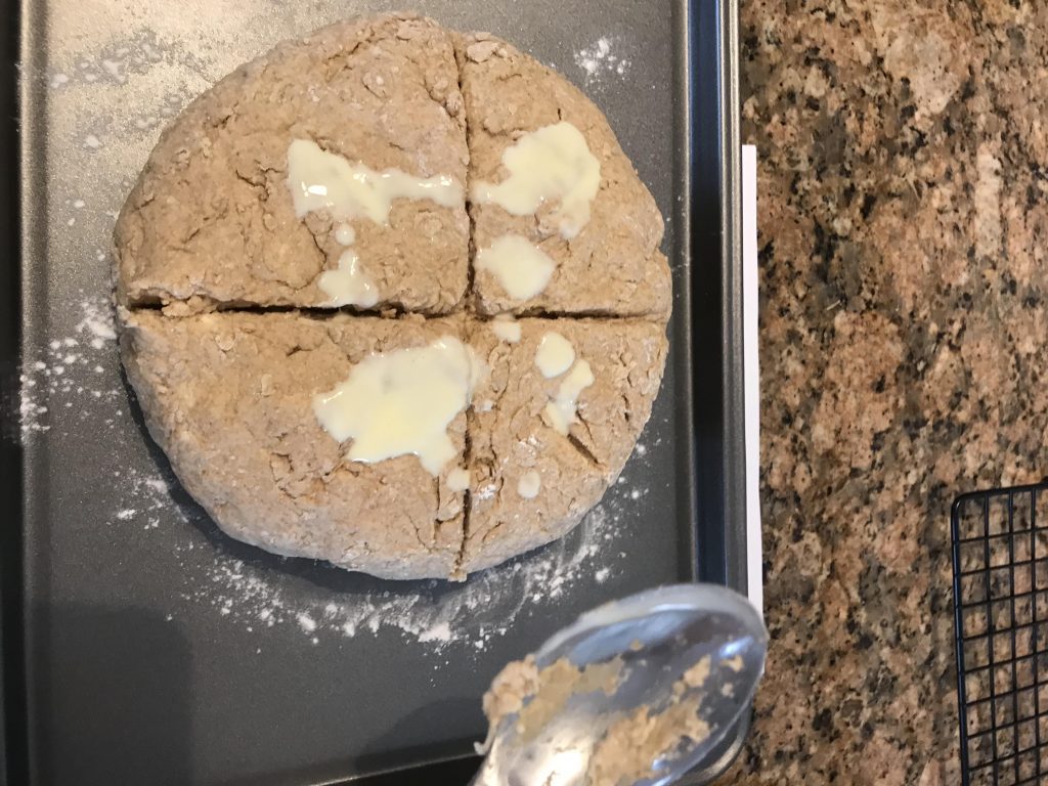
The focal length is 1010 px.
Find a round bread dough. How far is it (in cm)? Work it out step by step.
Pixel: (295, 346)
Edges: (189, 106), (593, 506)
Size in the image = √((593 - 189)² + (506 - 106)²) = 569 px
Real size ≈ 20.5 cm
Distance = focal length × real size / size in the image = 1010 × 20.5 / 569 = 36.4 cm
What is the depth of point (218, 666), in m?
0.38
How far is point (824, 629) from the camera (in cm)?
48.5
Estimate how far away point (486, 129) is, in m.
0.38
